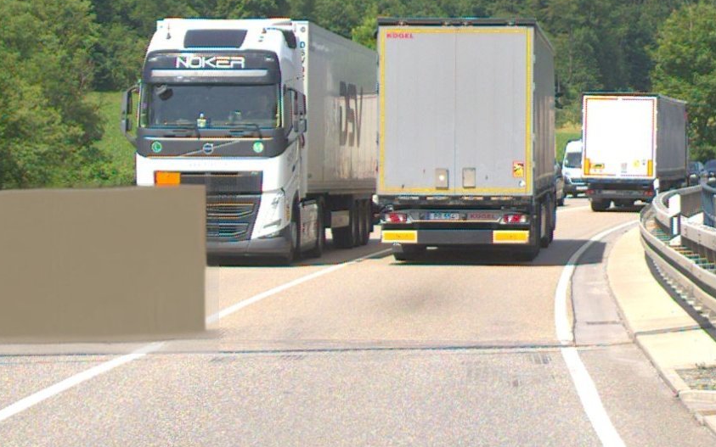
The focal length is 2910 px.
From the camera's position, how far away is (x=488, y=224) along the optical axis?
48391mm

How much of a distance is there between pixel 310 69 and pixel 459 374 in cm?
2583

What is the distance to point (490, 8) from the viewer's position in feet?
150

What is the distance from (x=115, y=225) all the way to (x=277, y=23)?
523 cm

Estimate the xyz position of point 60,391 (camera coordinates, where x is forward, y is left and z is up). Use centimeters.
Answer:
(1958, 199, -112)

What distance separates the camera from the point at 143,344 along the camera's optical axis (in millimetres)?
25407

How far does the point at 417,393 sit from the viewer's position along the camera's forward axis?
19.8 metres

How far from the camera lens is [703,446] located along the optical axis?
1593 centimetres

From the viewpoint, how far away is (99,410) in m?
18.0

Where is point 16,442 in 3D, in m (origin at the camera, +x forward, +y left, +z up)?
(15.98, 1.87, -1.19)

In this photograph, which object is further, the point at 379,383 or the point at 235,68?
the point at 235,68

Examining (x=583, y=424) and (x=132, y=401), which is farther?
(x=132, y=401)

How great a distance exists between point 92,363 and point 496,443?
23.3ft

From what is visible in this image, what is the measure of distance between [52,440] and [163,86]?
31615 millimetres

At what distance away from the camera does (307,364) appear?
22.7 m

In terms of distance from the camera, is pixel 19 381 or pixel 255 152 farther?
pixel 255 152

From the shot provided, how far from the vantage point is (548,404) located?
1910cm

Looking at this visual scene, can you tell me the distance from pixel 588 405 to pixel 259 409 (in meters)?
2.23

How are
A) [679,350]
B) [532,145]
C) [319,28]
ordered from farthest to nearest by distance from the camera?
1. [319,28]
2. [532,145]
3. [679,350]

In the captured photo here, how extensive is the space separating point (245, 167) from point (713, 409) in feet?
92.7

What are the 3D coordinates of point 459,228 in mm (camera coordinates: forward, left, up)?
(46158, -1607, -81)

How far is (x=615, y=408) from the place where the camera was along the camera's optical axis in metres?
18.7

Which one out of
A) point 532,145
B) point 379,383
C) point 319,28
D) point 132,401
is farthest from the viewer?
point 319,28
